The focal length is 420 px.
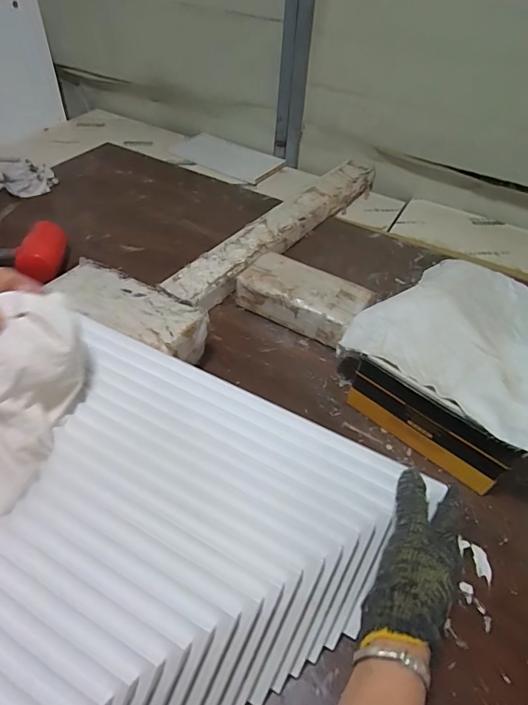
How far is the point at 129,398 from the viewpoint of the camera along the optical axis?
0.459m

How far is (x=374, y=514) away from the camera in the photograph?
0.383 m

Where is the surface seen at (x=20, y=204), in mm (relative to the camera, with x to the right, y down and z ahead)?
(-515, -314, 897)

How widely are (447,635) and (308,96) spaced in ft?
3.590

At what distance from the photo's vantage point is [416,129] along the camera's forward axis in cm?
98.2

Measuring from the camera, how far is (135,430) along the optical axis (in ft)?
1.424

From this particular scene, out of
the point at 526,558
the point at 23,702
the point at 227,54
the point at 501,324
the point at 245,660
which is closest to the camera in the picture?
the point at 23,702

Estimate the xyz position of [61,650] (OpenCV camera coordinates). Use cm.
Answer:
(-14.5, 21.3, 30.3)

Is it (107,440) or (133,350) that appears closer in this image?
(107,440)

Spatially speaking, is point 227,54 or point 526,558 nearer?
point 526,558

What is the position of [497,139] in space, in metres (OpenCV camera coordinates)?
(0.517, -0.472, 0.938)

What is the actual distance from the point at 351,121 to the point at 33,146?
82.9 cm

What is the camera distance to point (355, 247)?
893 millimetres

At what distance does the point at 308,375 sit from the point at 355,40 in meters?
0.805

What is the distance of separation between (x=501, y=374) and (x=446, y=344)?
7.7cm

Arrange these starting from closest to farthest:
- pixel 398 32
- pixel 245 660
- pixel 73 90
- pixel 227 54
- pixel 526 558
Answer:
1. pixel 245 660
2. pixel 526 558
3. pixel 398 32
4. pixel 227 54
5. pixel 73 90

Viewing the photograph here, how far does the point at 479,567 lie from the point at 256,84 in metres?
1.187

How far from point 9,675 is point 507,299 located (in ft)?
2.257

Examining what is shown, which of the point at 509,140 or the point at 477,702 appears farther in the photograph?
the point at 509,140

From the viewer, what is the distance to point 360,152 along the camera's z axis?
41.33 inches

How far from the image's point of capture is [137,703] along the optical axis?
0.977 ft

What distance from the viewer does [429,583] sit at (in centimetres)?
30.9

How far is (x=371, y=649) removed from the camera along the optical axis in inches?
11.55
